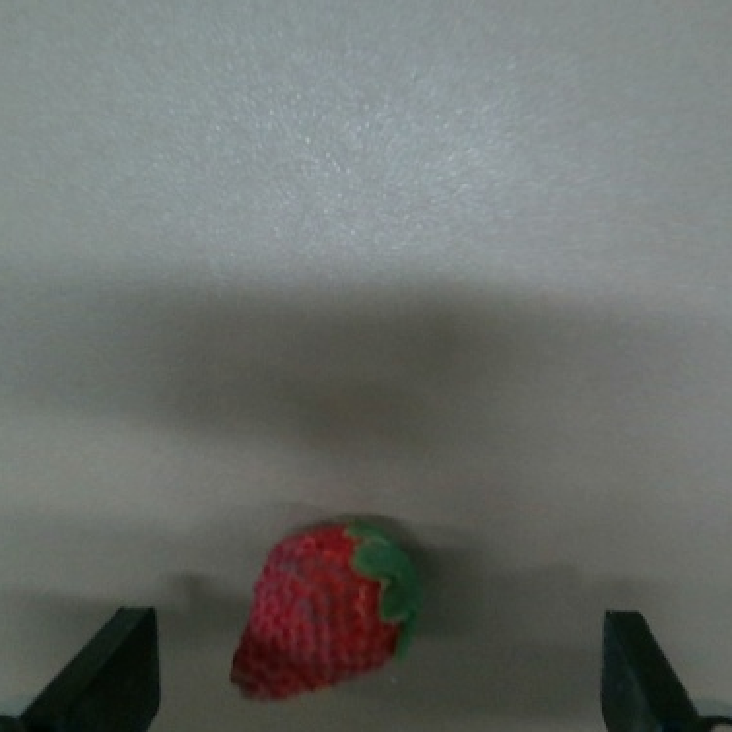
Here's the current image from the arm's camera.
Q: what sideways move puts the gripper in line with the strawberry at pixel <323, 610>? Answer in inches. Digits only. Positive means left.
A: +0.4
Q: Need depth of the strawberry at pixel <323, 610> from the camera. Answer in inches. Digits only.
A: 5.9
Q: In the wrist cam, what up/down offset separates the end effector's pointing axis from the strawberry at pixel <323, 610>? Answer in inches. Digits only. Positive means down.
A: -0.4
